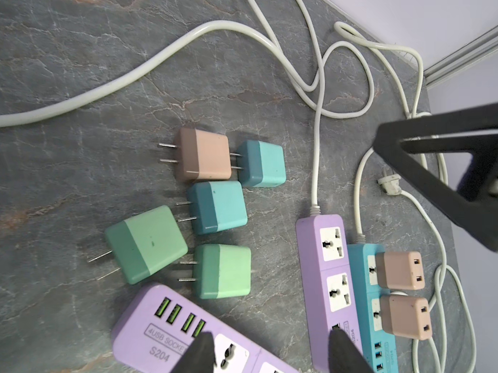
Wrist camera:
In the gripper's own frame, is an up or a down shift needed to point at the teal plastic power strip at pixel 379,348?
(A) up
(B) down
(B) down
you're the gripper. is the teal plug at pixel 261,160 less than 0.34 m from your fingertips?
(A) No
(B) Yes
(B) Yes
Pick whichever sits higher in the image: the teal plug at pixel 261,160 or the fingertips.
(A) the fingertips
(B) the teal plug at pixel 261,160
(B) the teal plug at pixel 261,160
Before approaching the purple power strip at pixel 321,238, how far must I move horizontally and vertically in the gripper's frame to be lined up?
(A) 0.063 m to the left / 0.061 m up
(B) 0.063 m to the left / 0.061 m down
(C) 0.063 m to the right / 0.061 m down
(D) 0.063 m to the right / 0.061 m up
(C) 0.063 m to the right / 0.061 m down
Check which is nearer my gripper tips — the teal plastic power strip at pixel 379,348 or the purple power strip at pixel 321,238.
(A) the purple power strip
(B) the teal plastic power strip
(A) the purple power strip
